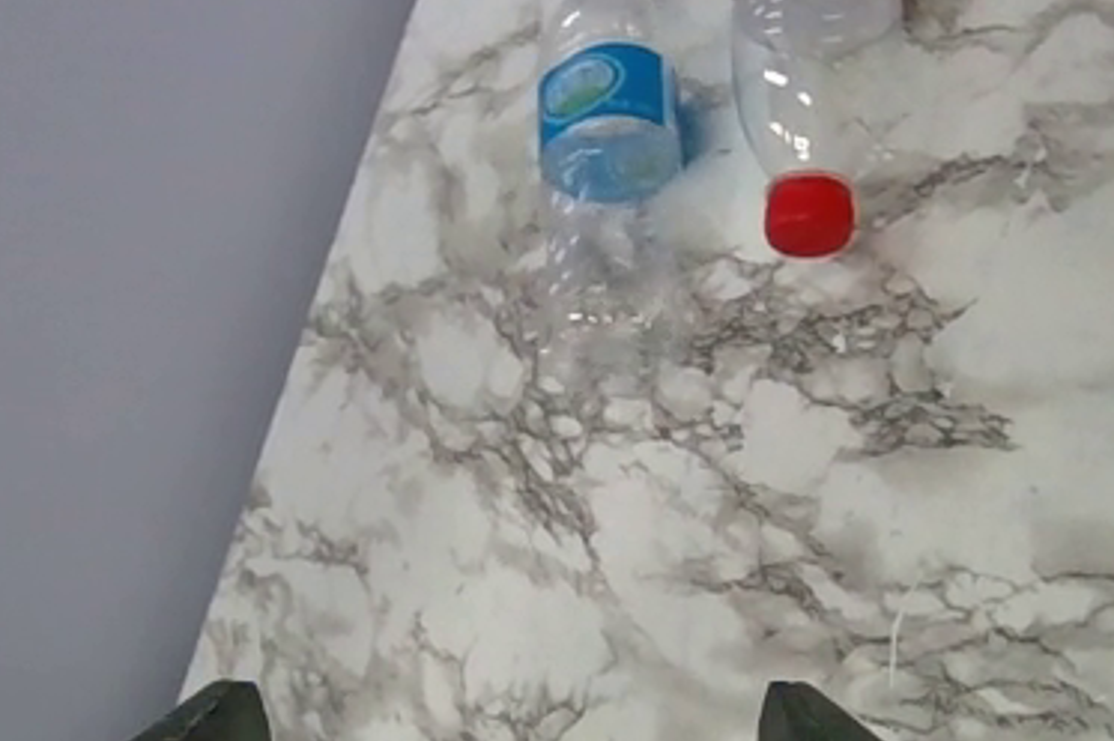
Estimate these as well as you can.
Is the blue label less than 10 cm wide from edge to edge? Return JSON. Answer: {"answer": true}
In which horizontal direction must the red cap at column 804, row 195 be translated to be centred in the frame? Return JSON. Answer: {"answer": "left"}
Is the red cap at column 804, row 195 found to the left or right of the blue label in this wrist-cam image? Return JSON. Answer: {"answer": "right"}
